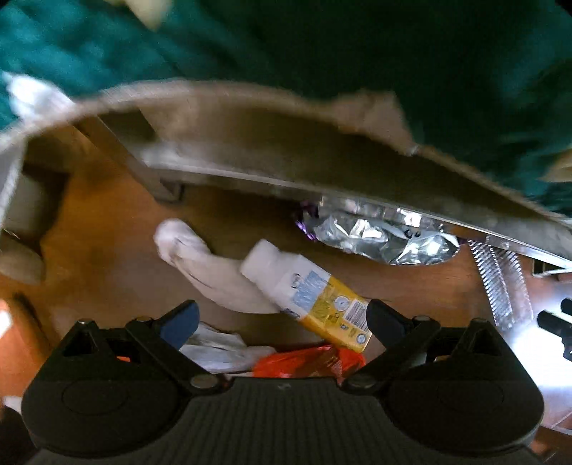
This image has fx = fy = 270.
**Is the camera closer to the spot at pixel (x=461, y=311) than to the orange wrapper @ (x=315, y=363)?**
no

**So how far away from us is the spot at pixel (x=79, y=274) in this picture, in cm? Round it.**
about 25 centimetres

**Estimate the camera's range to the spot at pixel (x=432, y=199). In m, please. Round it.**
about 0.19 metres

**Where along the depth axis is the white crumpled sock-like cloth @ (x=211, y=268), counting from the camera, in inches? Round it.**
about 10 inches

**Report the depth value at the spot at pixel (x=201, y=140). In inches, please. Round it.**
about 7 inches

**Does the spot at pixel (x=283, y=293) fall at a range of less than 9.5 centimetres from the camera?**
no

